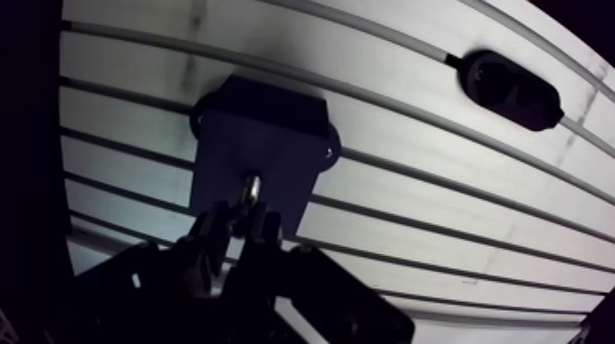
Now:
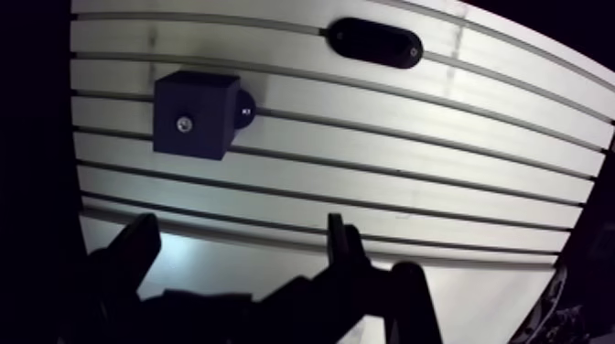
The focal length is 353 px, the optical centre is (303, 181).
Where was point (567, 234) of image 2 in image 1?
[602, 297]
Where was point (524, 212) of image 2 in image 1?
[577, 279]
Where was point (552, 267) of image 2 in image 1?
[579, 326]
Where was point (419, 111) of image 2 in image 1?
[526, 177]
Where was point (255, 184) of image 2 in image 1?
[313, 237]
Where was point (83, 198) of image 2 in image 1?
[73, 218]
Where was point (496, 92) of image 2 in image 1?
[600, 165]
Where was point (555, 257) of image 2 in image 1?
[584, 316]
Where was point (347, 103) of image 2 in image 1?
[455, 158]
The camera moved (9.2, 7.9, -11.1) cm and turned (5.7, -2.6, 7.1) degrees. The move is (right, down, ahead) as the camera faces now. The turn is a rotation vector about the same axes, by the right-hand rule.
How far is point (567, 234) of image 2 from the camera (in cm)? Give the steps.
In image 1: (602, 297)
Lens distortion: too large to triangulate
Depth ≈ 47.7 cm
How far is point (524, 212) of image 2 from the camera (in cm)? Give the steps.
In image 1: (577, 279)
Lens distortion: too large to triangulate
Depth ≈ 45.5 cm
